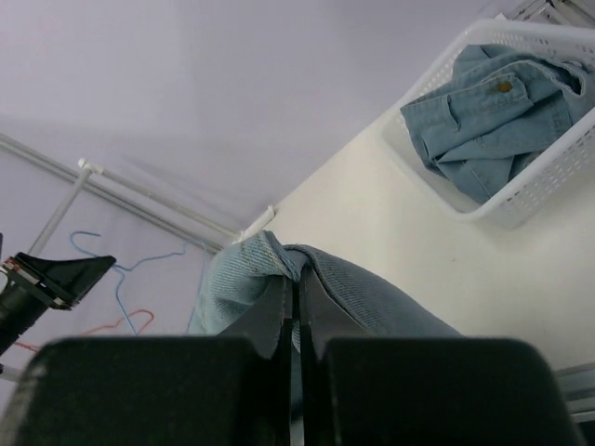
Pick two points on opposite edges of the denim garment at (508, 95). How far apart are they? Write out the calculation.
True span: about 22.1 cm
Edge pixels: (428, 167), (552, 57)
Apparent span = sqrt((552 - 428)^2 + (167 - 57)^2) = 166 px
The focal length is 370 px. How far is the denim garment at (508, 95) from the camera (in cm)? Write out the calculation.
Distance from the camera = focal length * true span / apparent span = 370 * 22.1 / 166 = 49.3 cm
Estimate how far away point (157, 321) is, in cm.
112.1
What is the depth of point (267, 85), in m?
0.894
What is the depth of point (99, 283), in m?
1.059
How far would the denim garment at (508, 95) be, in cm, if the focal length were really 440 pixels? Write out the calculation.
Distance from the camera = focal length * true span / apparent span = 440 * 22.1 / 166 = 58.6 cm
